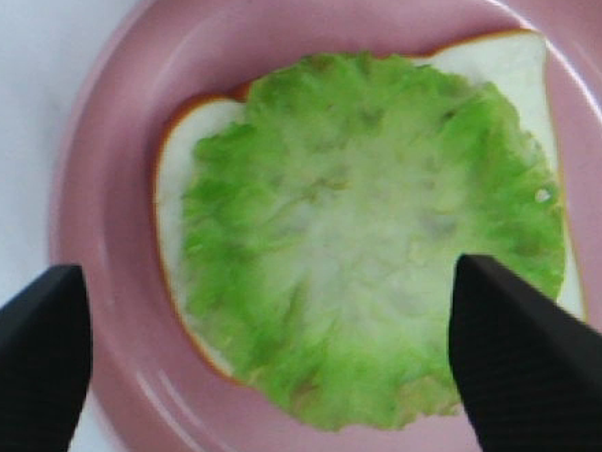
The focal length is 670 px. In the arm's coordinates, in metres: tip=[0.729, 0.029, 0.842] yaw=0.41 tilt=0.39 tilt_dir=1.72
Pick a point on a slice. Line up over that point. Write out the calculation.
Slice: at (320, 202)
Spot straight below the gripper: (230, 239)
Offset right in the image ~ 0.027 m
Offset up in the image ~ 0.011 m
Image right, in the arm's axes = (cos(yaw), sin(yaw)) = (cos(0.41), sin(0.41)) = (0.917, 0.399)
Image up, in the arm's axes = (-sin(yaw), cos(yaw)) = (-0.399, 0.917)
Move = offset right * image right + offset up * image up = 0.027 * (0.917, 0.399) + 0.011 * (-0.399, 0.917) = (0.020, 0.021) m
Target = tip + move = (0.729, 0.029) + (0.020, 0.021) = (0.749, 0.050) m
Distance to move = sqrt(0.020**2 + 0.021**2) = 0.029 m
Lined up before moving (within 0.02 m)? 0.029 >= 0.02, so no
